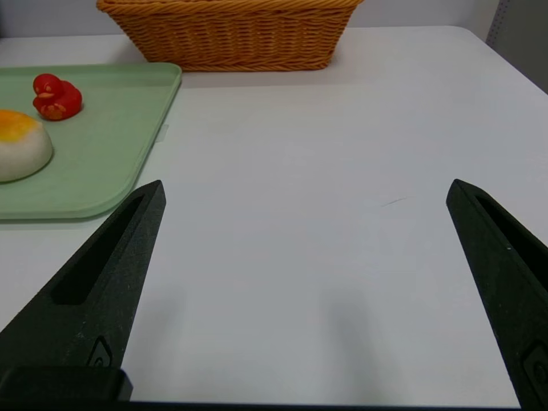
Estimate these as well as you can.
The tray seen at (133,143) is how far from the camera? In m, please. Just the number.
0.337

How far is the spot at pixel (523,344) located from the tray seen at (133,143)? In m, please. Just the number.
0.328

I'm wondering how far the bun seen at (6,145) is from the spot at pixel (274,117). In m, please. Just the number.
0.228

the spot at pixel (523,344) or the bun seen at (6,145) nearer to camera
spot at pixel (523,344)

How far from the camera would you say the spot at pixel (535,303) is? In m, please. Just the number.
0.075

